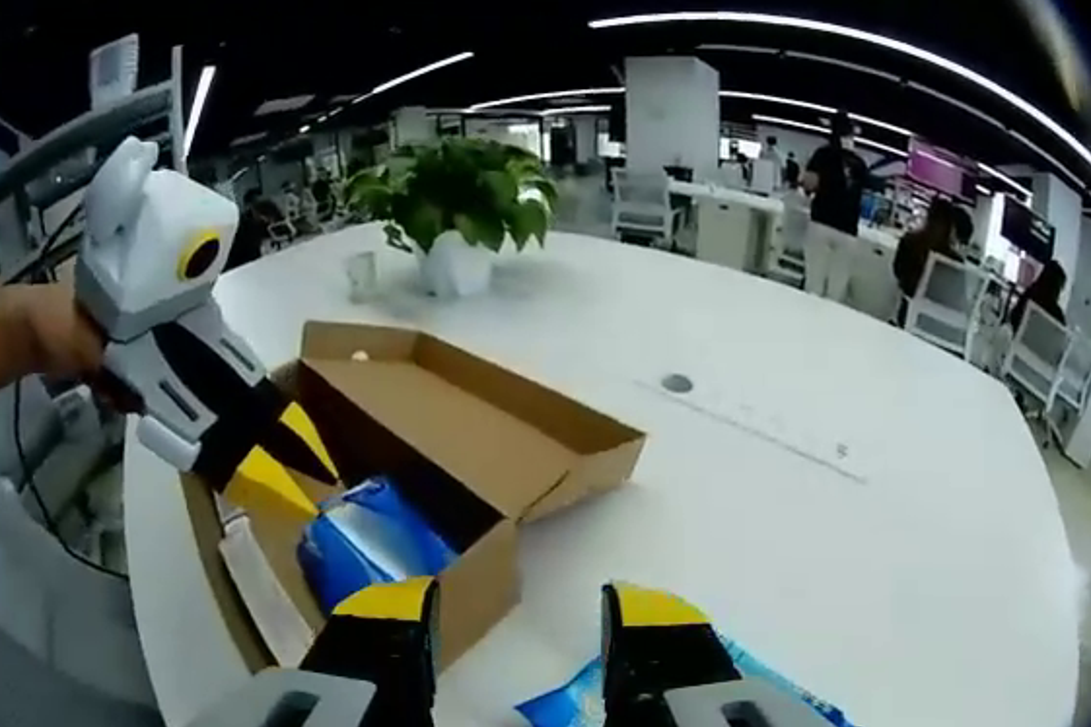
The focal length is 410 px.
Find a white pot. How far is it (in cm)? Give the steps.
Pixel: (454, 269)
Edges: (421, 263), (491, 263)
Apparent size = 491 - 421 = 70 px
Actual size ≈ 12.9 cm
Distance from the camera = focal length * actual size / apparent size = 410 * 12.9 / 70 = 75.6 cm
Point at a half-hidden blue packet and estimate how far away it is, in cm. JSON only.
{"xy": [368, 537], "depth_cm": 22.6}
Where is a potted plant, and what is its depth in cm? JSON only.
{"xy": [450, 197], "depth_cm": 59.2}
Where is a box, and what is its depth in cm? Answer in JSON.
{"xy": [489, 450], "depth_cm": 28.9}
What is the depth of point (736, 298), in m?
0.701
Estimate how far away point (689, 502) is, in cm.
31.3
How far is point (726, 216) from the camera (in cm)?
253.4
